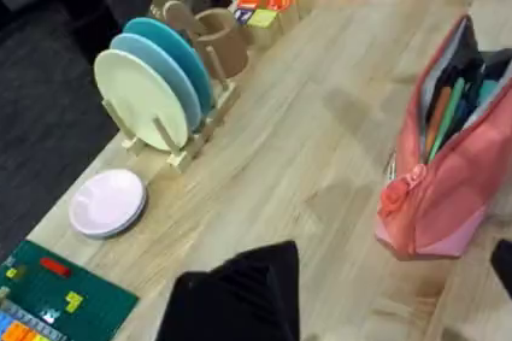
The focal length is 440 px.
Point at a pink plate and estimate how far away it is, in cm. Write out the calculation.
Pixel: (109, 200)
Opposite edges: (70, 221), (142, 185)
Size in pixels = √((142 - 70)² + (221 - 185)²) = 80 px
True size ≈ 8.0 cm
Distance from the camera = focal length × true size / size in pixels = 440 × 8.0 / 80 = 44.0 cm
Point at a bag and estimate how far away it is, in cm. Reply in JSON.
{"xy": [440, 190], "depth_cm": 32.5}
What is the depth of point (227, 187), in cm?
45.5
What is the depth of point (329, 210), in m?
0.420
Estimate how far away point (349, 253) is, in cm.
39.2
